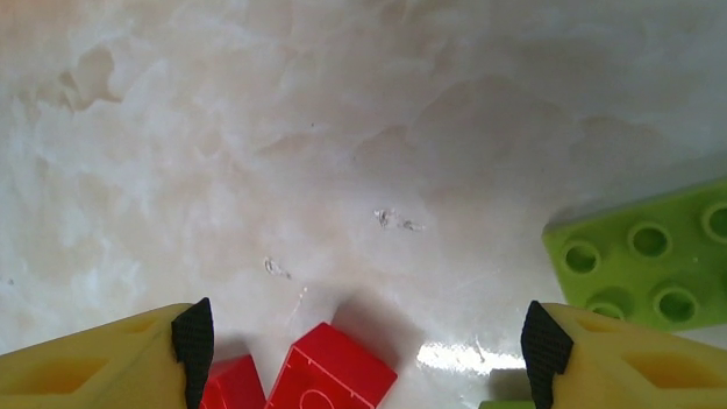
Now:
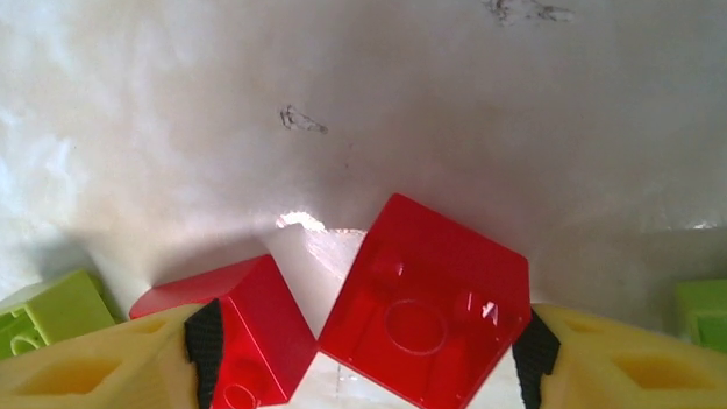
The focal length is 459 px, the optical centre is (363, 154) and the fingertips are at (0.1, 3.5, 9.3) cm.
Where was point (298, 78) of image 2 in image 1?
[277, 243]
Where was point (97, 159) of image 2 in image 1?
[154, 276]
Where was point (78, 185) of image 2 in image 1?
[139, 292]
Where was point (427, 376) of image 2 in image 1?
out of view
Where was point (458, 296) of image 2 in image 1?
[343, 393]
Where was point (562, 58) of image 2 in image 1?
[416, 250]
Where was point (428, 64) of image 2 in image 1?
[347, 244]
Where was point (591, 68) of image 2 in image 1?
[431, 257]
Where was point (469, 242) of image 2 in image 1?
[362, 360]
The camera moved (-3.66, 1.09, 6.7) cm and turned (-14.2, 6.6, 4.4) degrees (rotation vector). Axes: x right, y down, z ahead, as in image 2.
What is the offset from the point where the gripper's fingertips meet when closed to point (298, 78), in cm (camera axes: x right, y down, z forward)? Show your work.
Same point in image 1: (277, 243)
Lens distortion: small
With the camera's turn undone = (277, 243) rotated by (14.2, -6.6, -4.4) degrees = (226, 137)
Shift in x = 226 - 298 = -72 px
Pixels from centre = 226 - 363 = -137 px
Depth = (focal length * move right - pixels from centre * move ahead) / shift = (459 * (-3.66) - (-137) * 6.7) / (-72) = (-1679.94 - (-917.9)) / (-72) = -762.04 / (-72) = 10.6 cm
Right of the camera = (x - centre x) * depth / focal length = (298 - 363) * 10.6 / 459 = -1.5 cm
Down from the camera = (y - centre y) * depth / focal length = (78 - 154) * 10.6 / 459 = -1.8 cm
From the fingertips = (right, down, depth) - fingertips = (-1.5, -1.8, 10.6) - (0.1, 3.5, 9.3) = (-1.6, -5.3, 1.3) cm
Would the fingertips close on that exact spot? no
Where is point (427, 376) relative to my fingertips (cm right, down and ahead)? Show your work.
Same point in image 1: out of view, so can't triangulate
Depth: about 8.9 cm
Right of the camera = (x - centre x) * depth / focal length = (427 - 363) * 8.9 / 459 = 1.2 cm
Down from the camera = (y - centre y) * depth / focal length = (376 - 154) * 8.9 / 459 = 4.3 cm
From the fingertips = (right, down, depth) - fingertips = (1.2, 4.3, 8.9) - (0.1, 3.5, 9.3) = (1.1, 0.8, -0.4) cm
Would the fingertips close on that exact spot? yes
